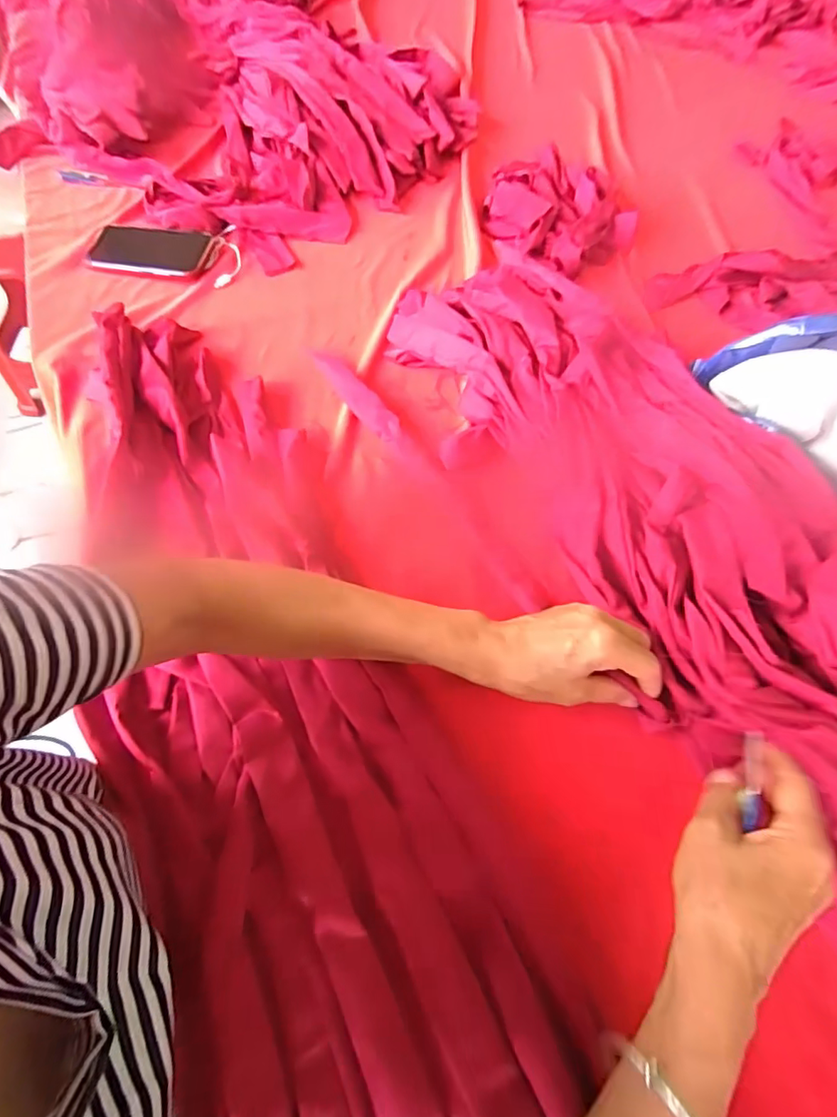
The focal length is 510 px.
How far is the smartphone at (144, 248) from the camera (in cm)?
64.6
